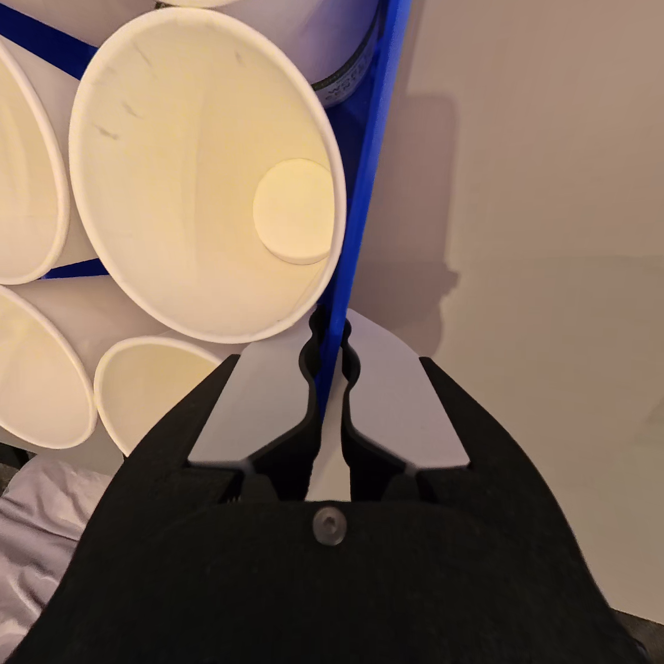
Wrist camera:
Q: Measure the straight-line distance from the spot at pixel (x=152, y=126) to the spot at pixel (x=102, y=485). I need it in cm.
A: 55.6
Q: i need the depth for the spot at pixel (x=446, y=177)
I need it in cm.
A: 16.5
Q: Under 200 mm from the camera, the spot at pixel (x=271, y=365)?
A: yes
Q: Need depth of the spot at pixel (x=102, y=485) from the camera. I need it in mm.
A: 441
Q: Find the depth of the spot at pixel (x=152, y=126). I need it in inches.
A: 3.8
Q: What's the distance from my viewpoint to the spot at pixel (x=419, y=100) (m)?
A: 0.154
